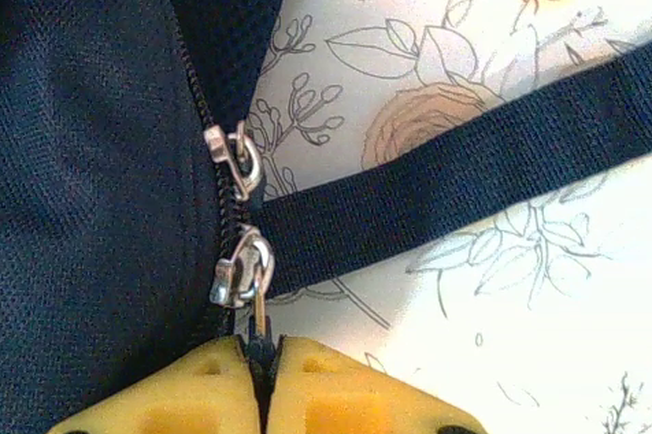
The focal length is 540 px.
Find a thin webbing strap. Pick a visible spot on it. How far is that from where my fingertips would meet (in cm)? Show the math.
Where the fingertips would meet: at (262, 367), depth ~ 9.3 cm
Thin webbing strap: at (618, 110), depth ~ 12.6 cm
Forward = object depth - fingertip depth = 12.6 - 9.3 = 3.3 cm
Right of the fingertips ~ 8.5 cm
Down from the fingertips ~ -4.8 cm
Total distance = sqrt(forward**2 + right**2 + down**2) = sqrt(3.3**2 + 8.5**2 + (-4.8)**2) = 10.3 cm
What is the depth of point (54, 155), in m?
0.076
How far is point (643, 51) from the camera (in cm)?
12.6
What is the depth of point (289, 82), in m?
0.156
